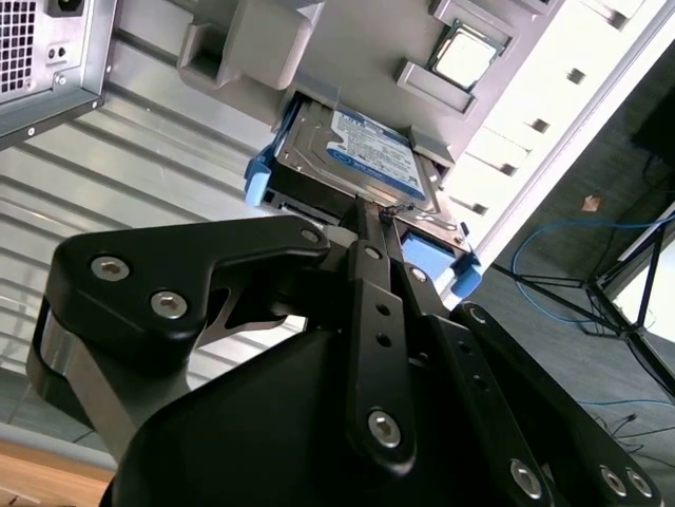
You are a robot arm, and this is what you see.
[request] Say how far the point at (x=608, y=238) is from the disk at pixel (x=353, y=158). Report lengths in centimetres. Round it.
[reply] 134 centimetres.
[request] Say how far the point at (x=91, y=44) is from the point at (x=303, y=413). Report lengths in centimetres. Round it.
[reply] 32 centimetres.
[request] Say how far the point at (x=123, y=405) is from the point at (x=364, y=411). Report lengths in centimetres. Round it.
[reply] 4 centimetres.
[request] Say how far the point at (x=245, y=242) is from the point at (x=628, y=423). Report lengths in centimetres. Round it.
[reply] 216 centimetres.
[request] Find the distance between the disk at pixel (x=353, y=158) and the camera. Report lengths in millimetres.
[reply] 219 millimetres.
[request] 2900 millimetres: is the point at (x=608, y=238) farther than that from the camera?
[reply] No.
